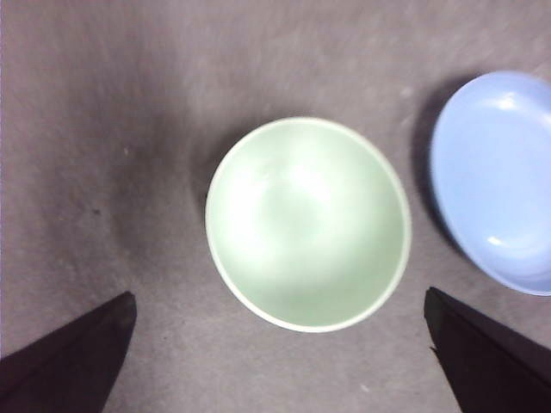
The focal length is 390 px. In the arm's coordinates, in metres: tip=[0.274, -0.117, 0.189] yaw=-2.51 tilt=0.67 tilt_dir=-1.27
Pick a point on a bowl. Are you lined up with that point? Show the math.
Bowl: pixel (308, 224)
Spot straight below the gripper: (225, 309)
Gap right in the picture ≈ 0.060 m
Gap up in the picture ≈ 0.063 m
Picture right, in the arm's axes = (cos(yaw), sin(yaw)) = (cos(-2.51), sin(-2.51)) = (-0.807, -0.590)
Picture up, in the arm's axes = (-sin(yaw), cos(yaw)) = (0.590, -0.807)
Move = gap right × picture right + gap up × picture up = 0.060 × (-0.807, -0.590) + 0.063 × (0.590, -0.807) = (-0.011, -0.086) m
Target = tip + move = (0.274, -0.117) + (-0.011, -0.086) = (0.263, -0.203) m
Distance to move = √((-0.011)² + (-0.086)²) = 0.087 m
Lined up (within 0.02 m)? 0.087 ≥ 0.02, so no
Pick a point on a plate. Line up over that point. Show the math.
Plate: pixel (503, 181)
Spot straight below the gripper: (225, 309)
Gap right in the picture ≈ 0.242 m
Gap up in the picture ≈ 0.113 m
Picture right, in the arm's axes = (cos(yaw), sin(yaw)) = (cos(-2.51), sin(-2.51)) = (-0.807, -0.590)
Picture up, in the arm's axes = (-sin(yaw), cos(yaw)) = (0.590, -0.807)
Move = gap right × picture right + gap up × picture up = 0.242 × (-0.807, -0.590) + 0.113 × (0.590, -0.807) = (-0.129, -0.234) m
Target = tip + move = (0.274, -0.117) + (-0.129, -0.234) = (0.145, -0.351) m
Distance to move = √((-0.129)² + (-0.234)²) = 0.267 m
Lined up before moving (within 0.02 m)? 0.267 ≥ 0.02, so no
